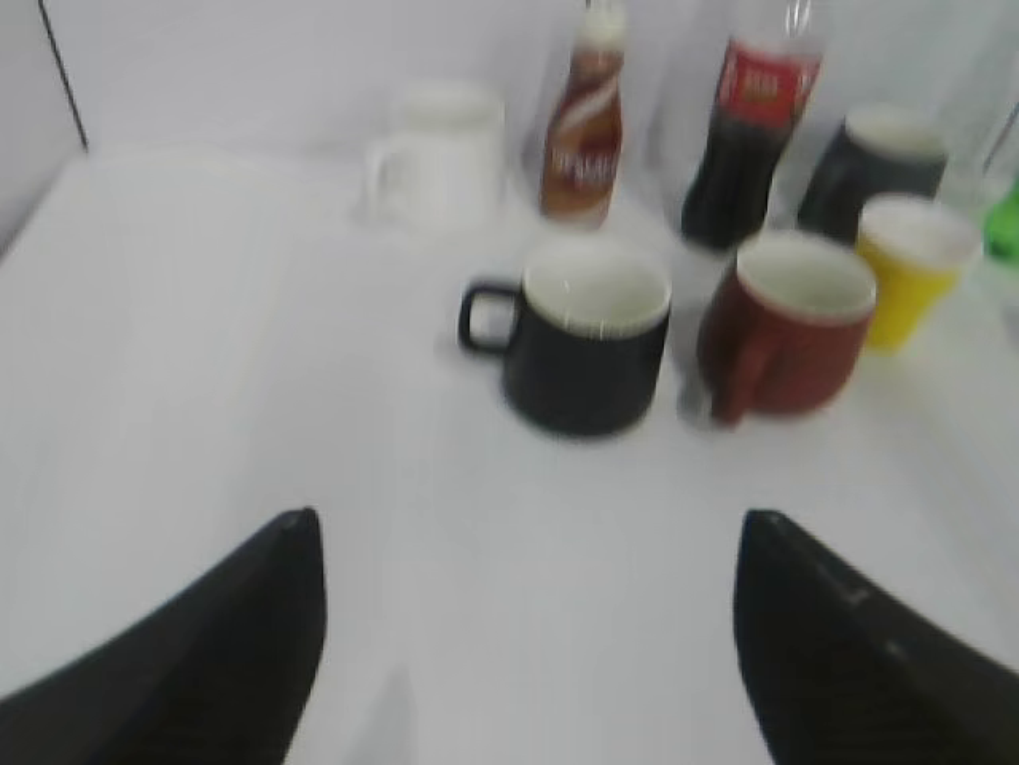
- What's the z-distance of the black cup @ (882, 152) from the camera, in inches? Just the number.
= 22.2
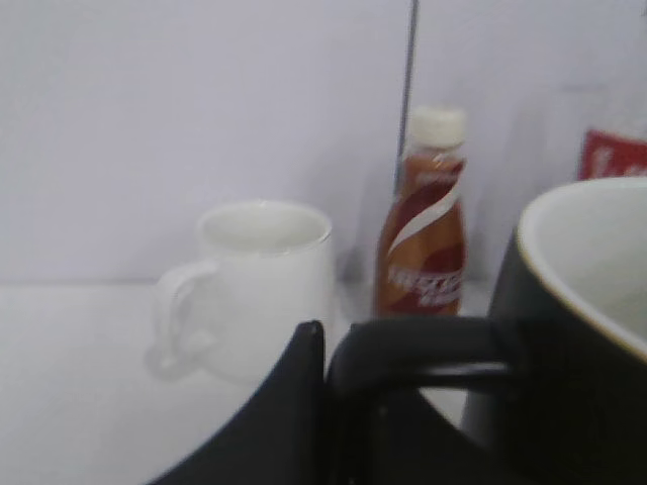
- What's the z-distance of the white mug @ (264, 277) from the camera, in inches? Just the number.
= 10.7
